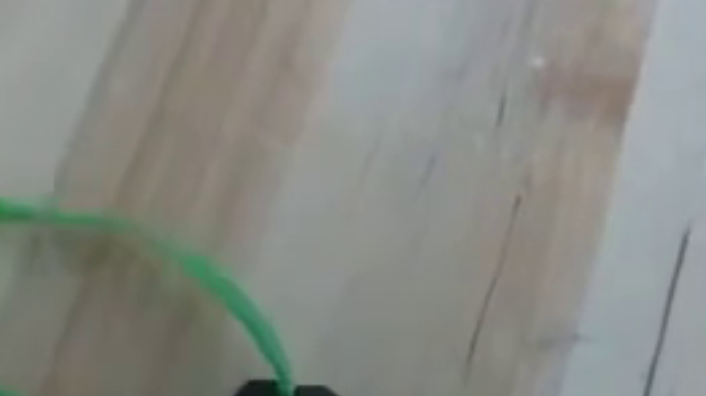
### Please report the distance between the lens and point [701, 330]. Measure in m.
0.114 m

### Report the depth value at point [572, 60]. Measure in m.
0.126 m

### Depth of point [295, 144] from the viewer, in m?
0.113 m

